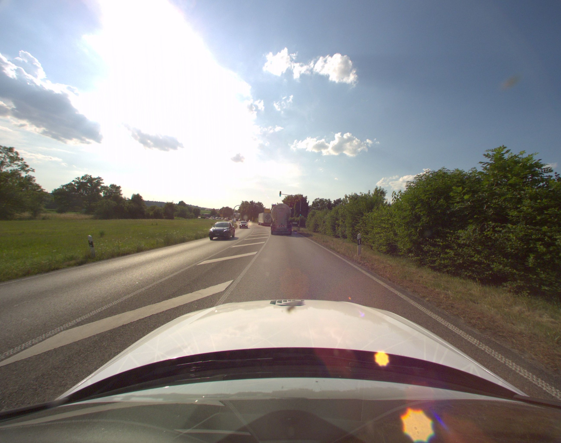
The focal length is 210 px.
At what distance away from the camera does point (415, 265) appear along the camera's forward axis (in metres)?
7.40

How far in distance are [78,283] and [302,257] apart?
6.99 metres

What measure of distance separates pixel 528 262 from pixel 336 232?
54.6 feet

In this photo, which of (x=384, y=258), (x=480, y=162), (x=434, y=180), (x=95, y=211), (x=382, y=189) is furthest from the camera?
(x=95, y=211)

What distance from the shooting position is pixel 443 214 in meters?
6.81

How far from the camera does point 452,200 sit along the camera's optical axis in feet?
20.6

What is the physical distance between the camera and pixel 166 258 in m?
8.93

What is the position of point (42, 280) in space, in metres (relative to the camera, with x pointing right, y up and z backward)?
(-6.43, -1.57, -5.57)

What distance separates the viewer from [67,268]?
6.94 meters

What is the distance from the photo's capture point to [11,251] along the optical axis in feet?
32.9

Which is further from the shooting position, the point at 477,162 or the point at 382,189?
the point at 382,189

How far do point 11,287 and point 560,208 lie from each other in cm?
1197

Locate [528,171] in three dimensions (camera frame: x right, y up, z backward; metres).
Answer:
(6.11, 1.20, -5.25)

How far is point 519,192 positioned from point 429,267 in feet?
11.2

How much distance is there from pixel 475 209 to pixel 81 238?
73.6ft

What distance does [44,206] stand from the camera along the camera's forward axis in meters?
43.7

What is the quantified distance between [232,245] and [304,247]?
4.83 m

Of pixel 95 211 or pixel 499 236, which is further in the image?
pixel 95 211

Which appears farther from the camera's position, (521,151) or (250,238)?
(250,238)

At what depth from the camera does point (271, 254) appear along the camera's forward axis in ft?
32.9

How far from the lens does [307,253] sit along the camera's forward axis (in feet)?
33.4

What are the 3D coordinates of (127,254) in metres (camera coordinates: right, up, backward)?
(-7.54, -1.62, -10.06)

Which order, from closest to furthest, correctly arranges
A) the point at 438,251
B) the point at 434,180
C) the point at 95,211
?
the point at 438,251, the point at 434,180, the point at 95,211
